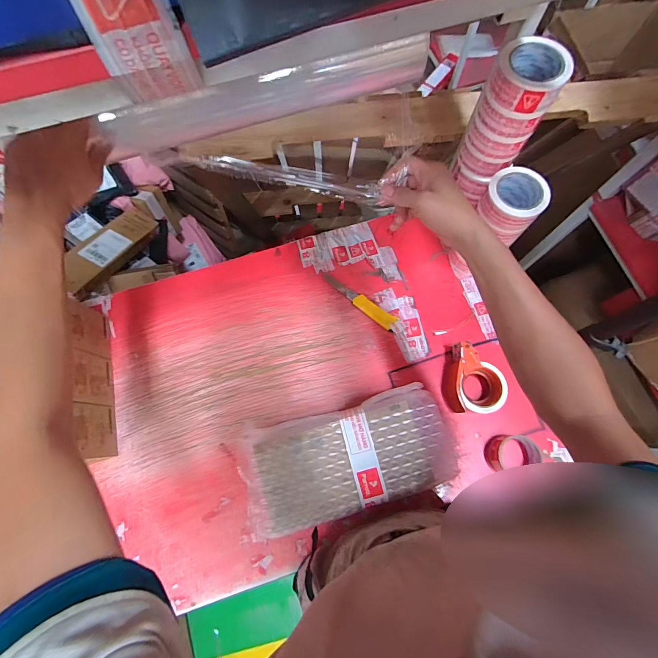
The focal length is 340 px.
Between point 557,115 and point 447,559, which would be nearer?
point 447,559

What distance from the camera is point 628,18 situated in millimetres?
1224

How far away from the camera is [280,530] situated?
1.856 feet

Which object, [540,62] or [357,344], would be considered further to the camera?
[357,344]

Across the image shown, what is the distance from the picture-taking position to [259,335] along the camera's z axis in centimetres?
79.5

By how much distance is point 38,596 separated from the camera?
19.3 cm

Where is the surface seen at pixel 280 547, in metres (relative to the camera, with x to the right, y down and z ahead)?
(-0.096, 0.431, 0.662)

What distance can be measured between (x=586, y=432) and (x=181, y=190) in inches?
63.25

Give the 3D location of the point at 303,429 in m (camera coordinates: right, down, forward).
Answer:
(-0.045, 0.181, 0.605)

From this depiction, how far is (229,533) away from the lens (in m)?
0.672

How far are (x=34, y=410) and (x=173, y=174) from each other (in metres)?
1.398

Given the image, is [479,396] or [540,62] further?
[479,396]

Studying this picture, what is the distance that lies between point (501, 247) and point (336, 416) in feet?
1.296

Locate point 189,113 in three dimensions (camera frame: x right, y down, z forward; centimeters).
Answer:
(-19.4, -29.9, 46.5)

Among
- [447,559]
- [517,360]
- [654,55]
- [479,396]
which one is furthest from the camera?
[654,55]

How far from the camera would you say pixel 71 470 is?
254mm

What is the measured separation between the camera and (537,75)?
55.6cm

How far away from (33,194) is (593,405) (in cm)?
62.8

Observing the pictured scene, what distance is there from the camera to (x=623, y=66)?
1336 millimetres

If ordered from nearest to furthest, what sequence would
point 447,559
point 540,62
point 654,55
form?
point 447,559, point 540,62, point 654,55

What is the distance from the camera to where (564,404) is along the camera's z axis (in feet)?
1.202

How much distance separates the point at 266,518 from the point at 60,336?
16.83 inches

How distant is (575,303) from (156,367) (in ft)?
4.312
